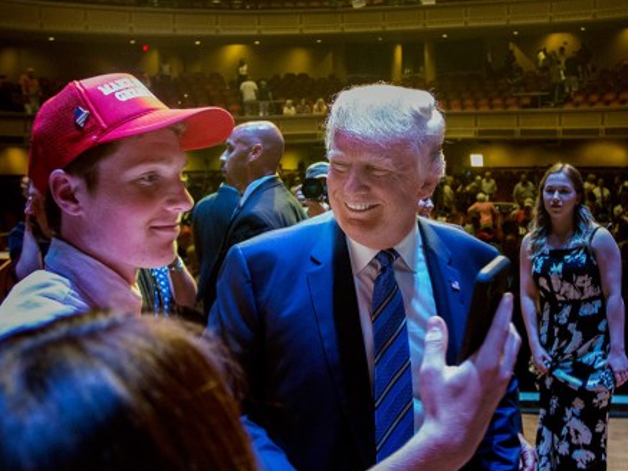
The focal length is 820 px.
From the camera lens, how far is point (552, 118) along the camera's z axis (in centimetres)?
1885

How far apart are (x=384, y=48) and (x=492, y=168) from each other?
15.7 ft

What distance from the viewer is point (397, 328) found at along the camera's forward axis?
5.70 feet

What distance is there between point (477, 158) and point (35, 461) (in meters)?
14.5

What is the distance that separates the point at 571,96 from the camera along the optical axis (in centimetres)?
1887

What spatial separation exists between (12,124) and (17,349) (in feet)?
60.1

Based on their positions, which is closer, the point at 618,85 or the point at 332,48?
the point at 618,85

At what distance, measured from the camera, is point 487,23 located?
65.5ft

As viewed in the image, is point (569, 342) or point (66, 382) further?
point (569, 342)

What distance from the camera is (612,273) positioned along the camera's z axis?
3.82 metres

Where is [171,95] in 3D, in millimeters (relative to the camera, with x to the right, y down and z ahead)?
(-3367, -3321, 19653)

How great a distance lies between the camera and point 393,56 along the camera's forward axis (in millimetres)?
22093

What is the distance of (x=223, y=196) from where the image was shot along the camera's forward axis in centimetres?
417

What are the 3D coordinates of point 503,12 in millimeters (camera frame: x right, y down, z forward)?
(4609, -5421, 19841)

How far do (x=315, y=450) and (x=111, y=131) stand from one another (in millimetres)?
789

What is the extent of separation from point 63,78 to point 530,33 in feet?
39.9

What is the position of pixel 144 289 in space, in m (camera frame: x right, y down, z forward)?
(-0.45, 0.14, 2.19)

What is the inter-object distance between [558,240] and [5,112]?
15.8 meters

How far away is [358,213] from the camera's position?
181 centimetres

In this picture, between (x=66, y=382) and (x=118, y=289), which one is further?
(x=118, y=289)

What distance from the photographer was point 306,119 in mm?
19385

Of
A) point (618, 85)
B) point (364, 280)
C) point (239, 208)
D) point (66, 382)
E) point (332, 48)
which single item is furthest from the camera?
point (332, 48)

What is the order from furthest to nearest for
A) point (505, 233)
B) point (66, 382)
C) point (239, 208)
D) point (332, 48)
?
point (332, 48) → point (505, 233) → point (239, 208) → point (66, 382)
